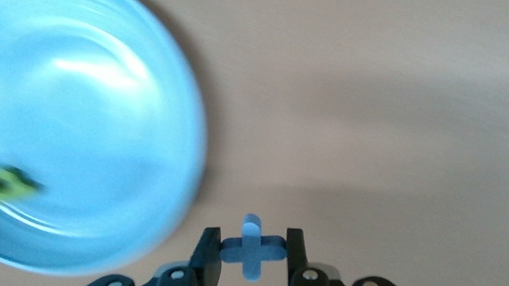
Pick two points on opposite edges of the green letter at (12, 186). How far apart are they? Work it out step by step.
Real size ≈ 2.3 cm
Edge pixels: (8, 167), (16, 199)
Apparent size = sqrt((16 - 8)^2 + (199 - 167)^2) = 33 px
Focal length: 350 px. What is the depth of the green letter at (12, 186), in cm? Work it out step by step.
Depth = focal length * real size / apparent size = 350 * 2.3 / 33 = 24.4 cm
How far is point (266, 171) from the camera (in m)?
0.243
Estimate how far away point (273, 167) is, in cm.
24.3
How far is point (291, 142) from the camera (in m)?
0.239
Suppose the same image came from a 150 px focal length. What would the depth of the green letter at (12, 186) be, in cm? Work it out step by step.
Depth = focal length * real size / apparent size = 150 * 2.3 / 33 = 10.5 cm
